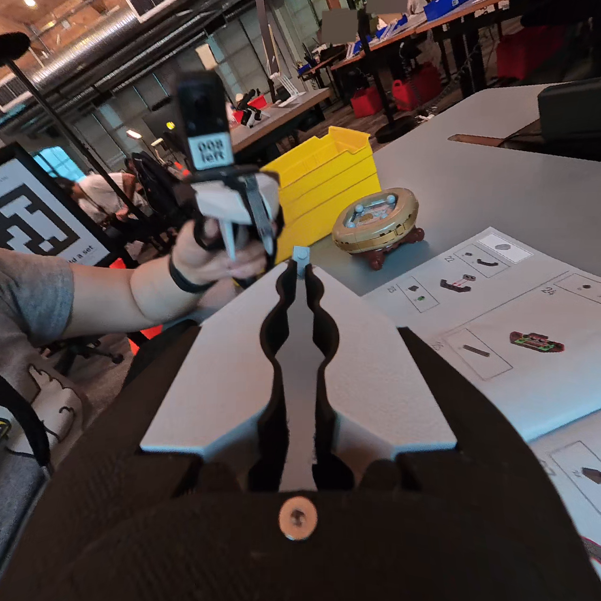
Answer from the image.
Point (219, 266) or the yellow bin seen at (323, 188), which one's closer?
point (219, 266)
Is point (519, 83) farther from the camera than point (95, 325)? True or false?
true
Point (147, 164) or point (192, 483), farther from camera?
point (147, 164)
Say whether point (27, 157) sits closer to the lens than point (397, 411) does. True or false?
false
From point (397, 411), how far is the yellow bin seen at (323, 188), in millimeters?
426 millimetres
